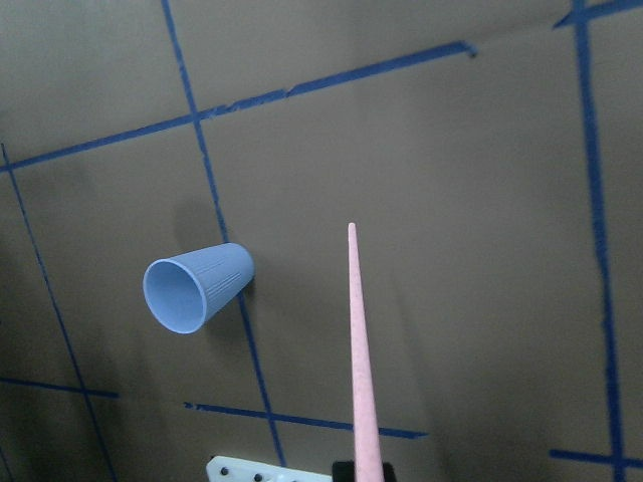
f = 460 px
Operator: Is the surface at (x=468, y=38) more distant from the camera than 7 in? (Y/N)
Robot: Y.
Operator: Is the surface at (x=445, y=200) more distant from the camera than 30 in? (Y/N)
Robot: N.
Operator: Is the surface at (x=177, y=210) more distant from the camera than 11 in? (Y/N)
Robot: Y.
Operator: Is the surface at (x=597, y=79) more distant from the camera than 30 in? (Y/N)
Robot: N.
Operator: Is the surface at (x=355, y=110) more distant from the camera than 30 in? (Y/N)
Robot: N.
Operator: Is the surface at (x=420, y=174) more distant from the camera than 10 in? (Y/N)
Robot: Y.
